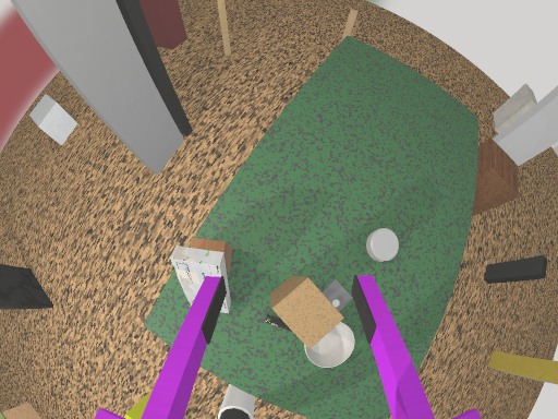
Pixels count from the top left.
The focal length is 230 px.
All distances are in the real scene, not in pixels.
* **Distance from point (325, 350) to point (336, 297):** 140 mm
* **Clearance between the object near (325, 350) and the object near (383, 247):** 179 mm
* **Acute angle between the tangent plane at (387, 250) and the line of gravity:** 90°
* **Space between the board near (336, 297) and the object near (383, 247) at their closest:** 107 mm
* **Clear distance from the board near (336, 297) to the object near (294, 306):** 10 mm
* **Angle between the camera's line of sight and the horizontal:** 74°
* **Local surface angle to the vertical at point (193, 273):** 35°
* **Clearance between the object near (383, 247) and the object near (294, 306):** 185 mm
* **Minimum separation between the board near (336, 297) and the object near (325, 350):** 13 mm
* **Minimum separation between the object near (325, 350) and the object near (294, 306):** 38 mm
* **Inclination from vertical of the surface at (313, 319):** 90°
